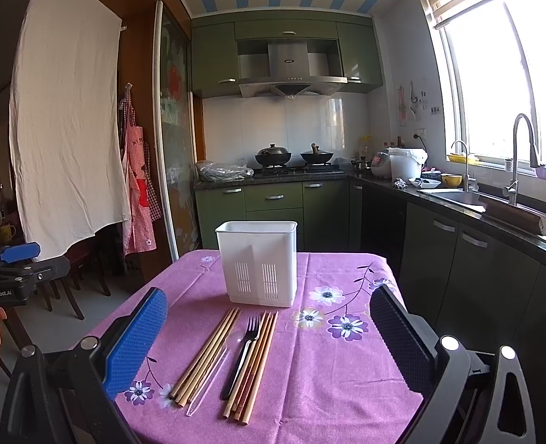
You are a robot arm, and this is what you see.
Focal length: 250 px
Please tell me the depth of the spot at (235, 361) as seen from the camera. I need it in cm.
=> 33.5 centimeters or so.
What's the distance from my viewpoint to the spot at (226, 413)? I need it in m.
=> Maybe 0.237 meters.
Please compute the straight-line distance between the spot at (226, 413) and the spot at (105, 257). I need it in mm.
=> I'd say 2471 millimeters.
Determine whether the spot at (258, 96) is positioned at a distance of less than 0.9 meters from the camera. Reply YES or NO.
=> NO
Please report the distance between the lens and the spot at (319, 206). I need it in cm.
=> That's 206.3 centimeters.
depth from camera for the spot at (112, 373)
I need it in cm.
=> Estimated at 5.4 centimeters.
